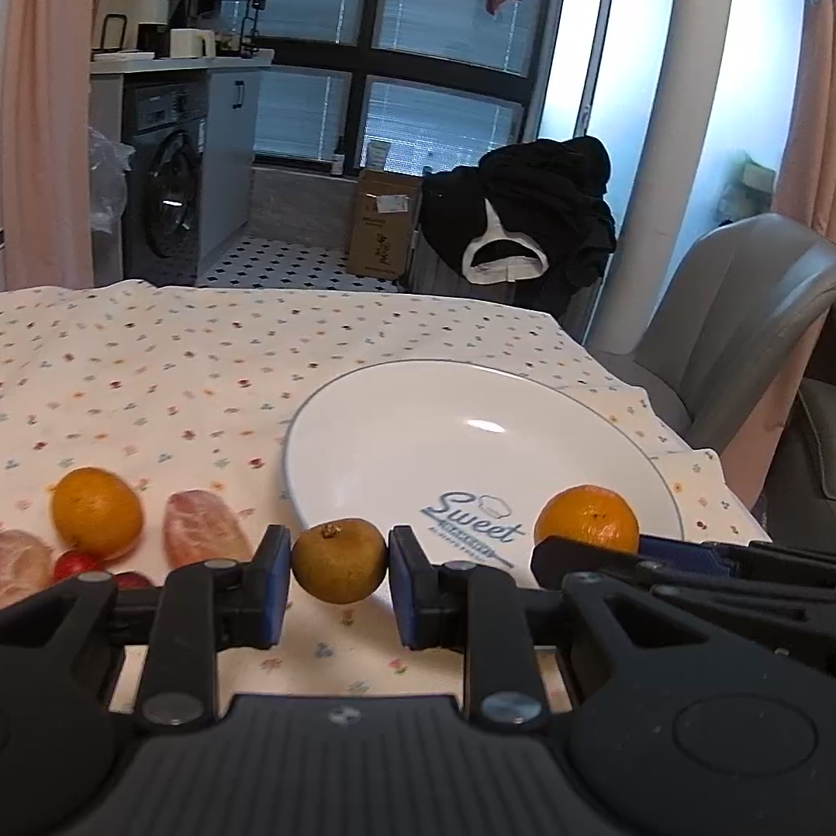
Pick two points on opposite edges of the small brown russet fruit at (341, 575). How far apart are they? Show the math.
Physical size ~ 2.1 cm
Edge pixels: (333, 521), (346, 605)
Size in the image = sqrt((346 - 333)**2 + (605 - 521)**2) = 85 px
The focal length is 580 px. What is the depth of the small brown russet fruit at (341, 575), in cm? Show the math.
Depth = focal length * physical size / size in the image = 580 * 2.1 / 85 = 14.3 cm
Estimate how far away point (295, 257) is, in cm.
260.8
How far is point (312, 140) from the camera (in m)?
2.618
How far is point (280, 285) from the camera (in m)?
2.320
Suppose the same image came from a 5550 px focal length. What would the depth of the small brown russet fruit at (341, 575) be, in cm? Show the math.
Depth = focal length * physical size / size in the image = 5550 * 2.1 / 85 = 137.1 cm
